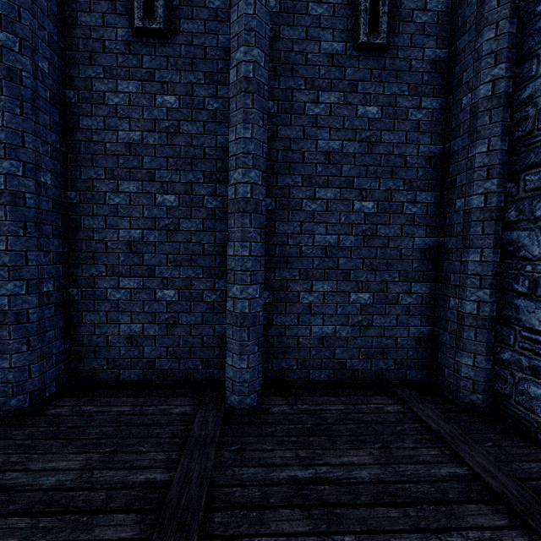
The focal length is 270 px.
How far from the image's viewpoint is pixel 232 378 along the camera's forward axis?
12.1 ft

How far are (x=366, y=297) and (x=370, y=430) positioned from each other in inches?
76.5

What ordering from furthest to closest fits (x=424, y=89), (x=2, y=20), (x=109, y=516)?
(x=424, y=89)
(x=2, y=20)
(x=109, y=516)

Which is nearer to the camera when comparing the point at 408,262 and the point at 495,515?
the point at 495,515

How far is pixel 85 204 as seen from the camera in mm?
4184

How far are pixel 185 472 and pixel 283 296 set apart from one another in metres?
2.59

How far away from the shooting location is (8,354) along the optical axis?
345 centimetres

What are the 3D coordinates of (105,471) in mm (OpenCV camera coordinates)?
(-1620, 1969, 2652)

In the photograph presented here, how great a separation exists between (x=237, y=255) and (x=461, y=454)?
3.40 metres

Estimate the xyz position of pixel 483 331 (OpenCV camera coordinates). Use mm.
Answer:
(2984, 857, 3781)

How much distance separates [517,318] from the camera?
3484mm

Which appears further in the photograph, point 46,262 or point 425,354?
point 425,354

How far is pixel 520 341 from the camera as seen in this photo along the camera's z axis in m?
3.45

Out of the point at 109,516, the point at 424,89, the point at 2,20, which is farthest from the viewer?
the point at 424,89

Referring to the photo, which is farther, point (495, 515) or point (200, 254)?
point (200, 254)

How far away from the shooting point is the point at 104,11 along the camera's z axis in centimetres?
404

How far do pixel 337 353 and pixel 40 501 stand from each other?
3853 mm

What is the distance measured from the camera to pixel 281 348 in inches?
176

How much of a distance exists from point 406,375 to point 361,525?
9.59 feet

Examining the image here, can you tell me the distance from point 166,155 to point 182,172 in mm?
341

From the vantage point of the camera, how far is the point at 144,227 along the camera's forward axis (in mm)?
4254

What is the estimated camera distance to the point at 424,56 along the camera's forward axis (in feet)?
14.2

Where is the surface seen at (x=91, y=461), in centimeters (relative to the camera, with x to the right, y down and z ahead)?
(-183, 196, 277)
